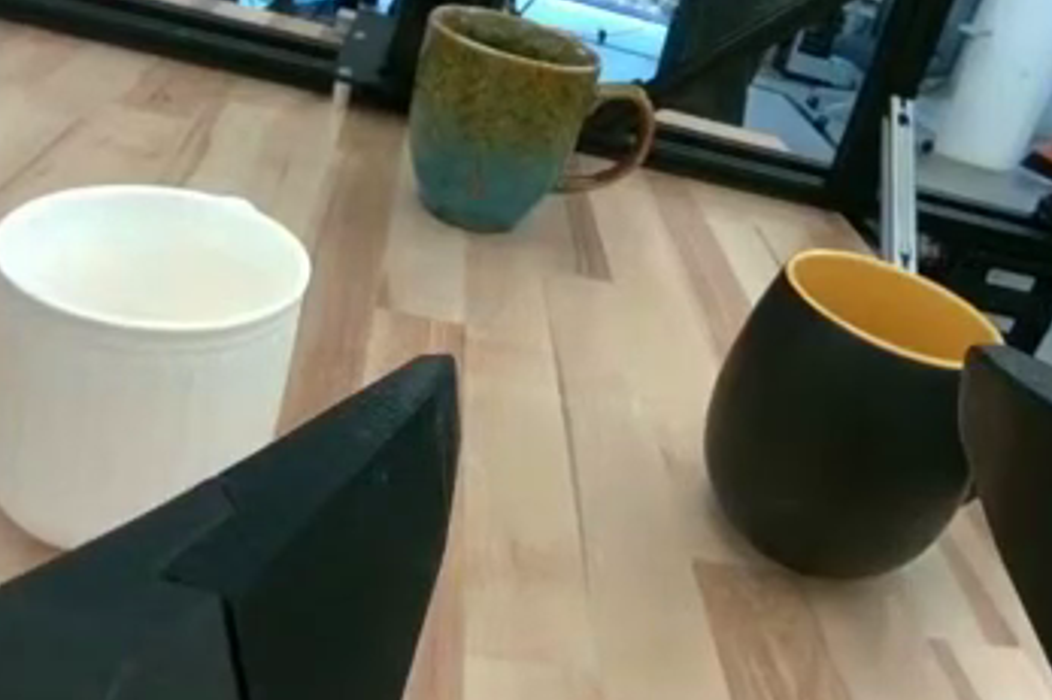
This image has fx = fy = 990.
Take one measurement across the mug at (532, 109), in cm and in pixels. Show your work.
Actual span: about 13.2 cm
Edges: (498, 231), (555, 30)
Span in the image = sqrt((555 - 498)^2 + (231 - 30)^2) = 209 px
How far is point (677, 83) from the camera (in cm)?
78.0
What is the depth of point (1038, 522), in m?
0.09
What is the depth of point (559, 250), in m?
0.60
